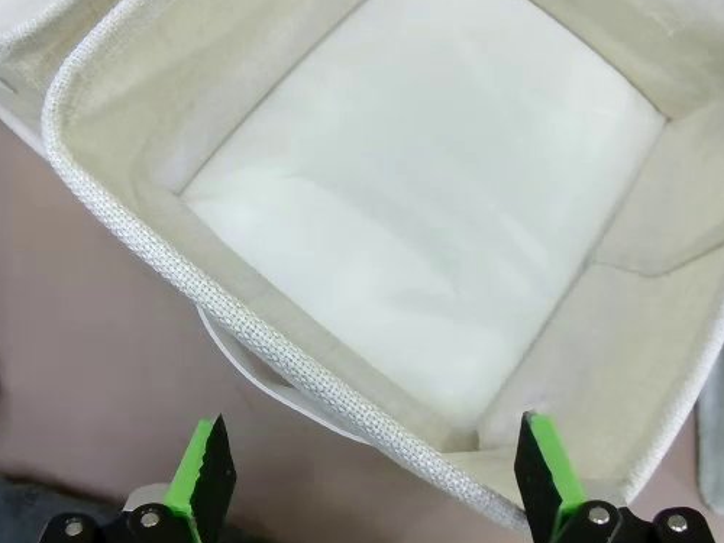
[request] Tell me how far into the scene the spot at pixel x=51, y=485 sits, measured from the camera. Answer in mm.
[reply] 225 mm.
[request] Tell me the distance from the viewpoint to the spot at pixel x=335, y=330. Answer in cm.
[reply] 25.7 cm.
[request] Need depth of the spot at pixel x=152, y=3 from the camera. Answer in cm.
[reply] 15.0 cm.
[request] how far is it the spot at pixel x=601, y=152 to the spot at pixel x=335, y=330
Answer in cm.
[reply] 19.7 cm.
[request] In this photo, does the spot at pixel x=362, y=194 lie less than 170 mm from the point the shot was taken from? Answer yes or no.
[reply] No.
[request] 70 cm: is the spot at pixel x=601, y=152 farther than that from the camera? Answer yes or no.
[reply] No.
